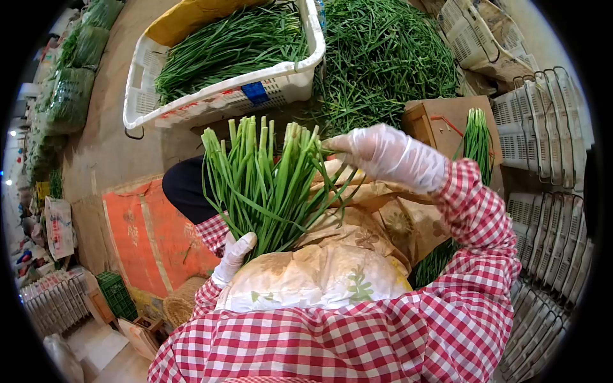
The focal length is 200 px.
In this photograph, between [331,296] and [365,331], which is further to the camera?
[331,296]

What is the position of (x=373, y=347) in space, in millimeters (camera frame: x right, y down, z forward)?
(54, 115, 105)

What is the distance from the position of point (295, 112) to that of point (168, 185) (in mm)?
552

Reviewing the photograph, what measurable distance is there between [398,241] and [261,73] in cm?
49.3

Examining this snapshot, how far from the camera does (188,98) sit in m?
0.41

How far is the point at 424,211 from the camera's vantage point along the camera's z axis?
349 millimetres

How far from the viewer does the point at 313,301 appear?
0.598 feet

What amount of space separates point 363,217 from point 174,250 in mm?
970

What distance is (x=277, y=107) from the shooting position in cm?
73.3

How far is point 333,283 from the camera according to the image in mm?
203

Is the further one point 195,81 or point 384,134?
point 195,81

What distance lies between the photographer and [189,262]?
0.85 meters

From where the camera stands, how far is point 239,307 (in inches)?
7.55

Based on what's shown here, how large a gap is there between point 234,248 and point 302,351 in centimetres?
20.8

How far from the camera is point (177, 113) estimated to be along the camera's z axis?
50.4 centimetres

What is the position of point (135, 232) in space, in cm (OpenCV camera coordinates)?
(-103.4, 24.4, 87.7)

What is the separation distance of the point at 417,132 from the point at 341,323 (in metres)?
0.62

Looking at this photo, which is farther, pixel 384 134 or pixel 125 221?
pixel 125 221

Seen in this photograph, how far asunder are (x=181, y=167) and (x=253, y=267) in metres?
0.28

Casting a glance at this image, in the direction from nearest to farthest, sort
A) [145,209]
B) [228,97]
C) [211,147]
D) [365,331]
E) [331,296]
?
1. [365,331]
2. [331,296]
3. [211,147]
4. [228,97]
5. [145,209]

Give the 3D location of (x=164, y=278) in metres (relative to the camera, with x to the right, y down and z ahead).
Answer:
(-0.823, 0.512, 0.882)

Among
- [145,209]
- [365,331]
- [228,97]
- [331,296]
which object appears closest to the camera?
[365,331]

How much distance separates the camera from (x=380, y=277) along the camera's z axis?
22.3 centimetres
